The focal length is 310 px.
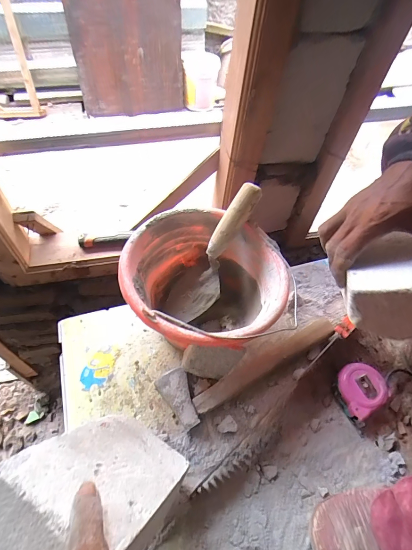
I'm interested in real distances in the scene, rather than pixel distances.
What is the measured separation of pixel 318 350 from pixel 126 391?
1.107 ft

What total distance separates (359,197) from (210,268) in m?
0.272

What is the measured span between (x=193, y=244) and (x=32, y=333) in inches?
22.63

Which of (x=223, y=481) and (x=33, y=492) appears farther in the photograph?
(x=223, y=481)

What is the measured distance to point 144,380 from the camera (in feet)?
1.675

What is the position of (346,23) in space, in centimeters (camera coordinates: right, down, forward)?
(21.1, -37.9, 46.5)

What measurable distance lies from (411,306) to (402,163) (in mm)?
148

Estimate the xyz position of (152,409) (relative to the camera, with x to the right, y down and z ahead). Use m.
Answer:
(-0.084, 0.213, 0.488)

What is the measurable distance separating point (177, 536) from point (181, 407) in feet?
0.503

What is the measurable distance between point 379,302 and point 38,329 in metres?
0.832

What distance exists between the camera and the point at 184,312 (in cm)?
54.7

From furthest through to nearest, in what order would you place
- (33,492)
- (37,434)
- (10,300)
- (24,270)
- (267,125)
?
(37,434), (10,300), (24,270), (267,125), (33,492)

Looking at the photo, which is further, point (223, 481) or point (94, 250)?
point (94, 250)

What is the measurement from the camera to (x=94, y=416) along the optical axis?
476 millimetres

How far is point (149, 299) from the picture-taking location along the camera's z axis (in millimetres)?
549

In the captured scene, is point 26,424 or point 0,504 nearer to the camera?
point 0,504

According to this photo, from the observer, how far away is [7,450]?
3.565 feet

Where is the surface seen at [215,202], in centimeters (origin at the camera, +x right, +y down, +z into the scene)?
(2.2, -16.4, 69.9)

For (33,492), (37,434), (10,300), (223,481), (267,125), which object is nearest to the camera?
(33,492)

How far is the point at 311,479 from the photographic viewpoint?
44.7cm

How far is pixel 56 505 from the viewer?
0.255m

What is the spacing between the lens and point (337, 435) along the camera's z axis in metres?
0.485

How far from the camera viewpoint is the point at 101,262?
67.8 centimetres
